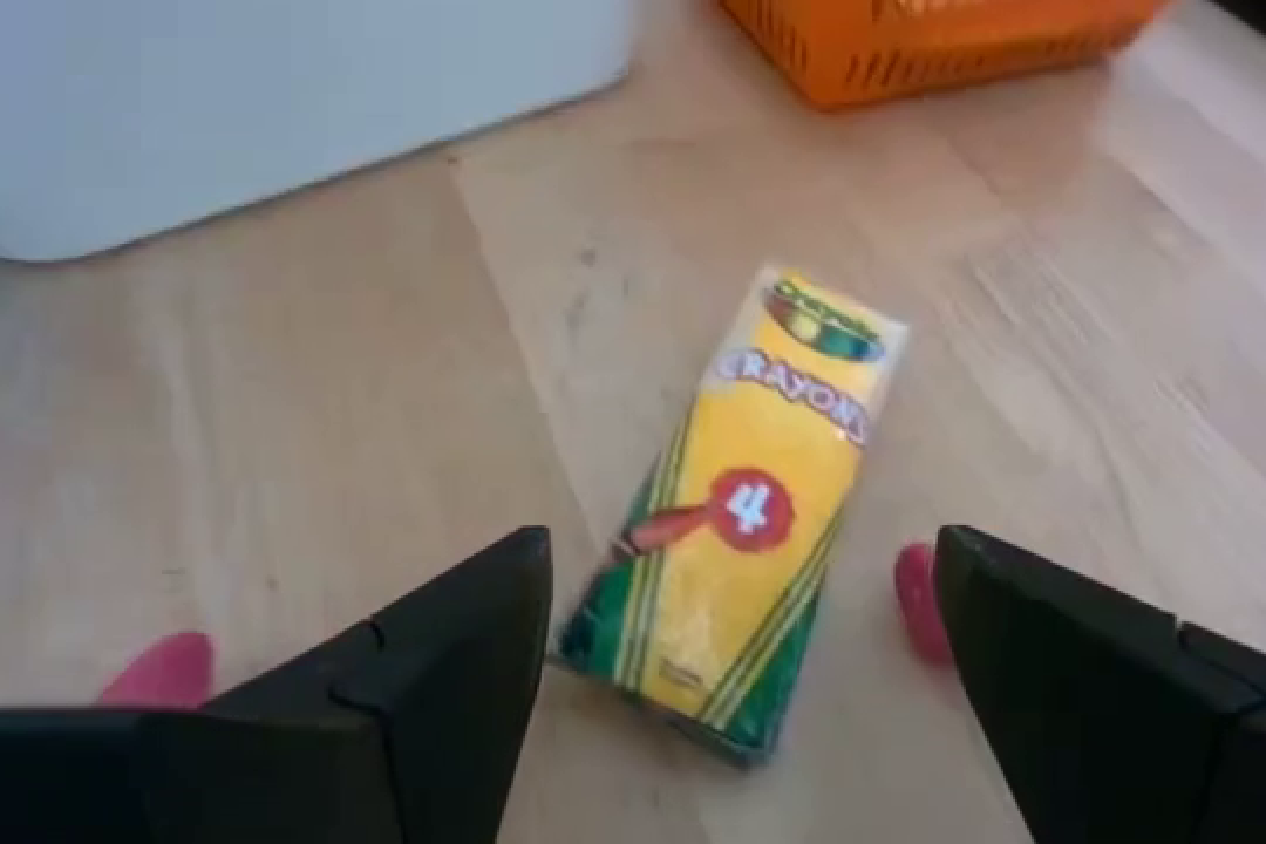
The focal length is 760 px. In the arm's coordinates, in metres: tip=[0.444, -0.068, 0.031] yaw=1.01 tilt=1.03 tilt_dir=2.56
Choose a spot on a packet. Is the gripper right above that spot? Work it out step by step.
Packet: pixel (734, 507)
Spot straight below the gripper: (734, 591)
Error right in the image: about 0.000 m
Error up in the image: about 0.014 m
Image right, in the arm's axes = (cos(yaw), sin(yaw)) = (cos(1.01), sin(1.01)) = (0.532, 0.847)
Image up, in the arm's axes = (-sin(yaw), cos(yaw)) = (-0.847, 0.532)
Move = error right * image right + error up * image up = 0.000 * (0.532, 0.847) + 0.014 * (-0.847, 0.532) = (-0.012, 0.007) m
Goal = tip + move = (0.444, -0.068) + (-0.012, 0.007) = (0.432, -0.061) m
Length of the move = sqrt((-0.012)^2 + 0.007^2) = 0.014 m
Lined up (within 0.02 m)? 0.014 < 0.02, so yes
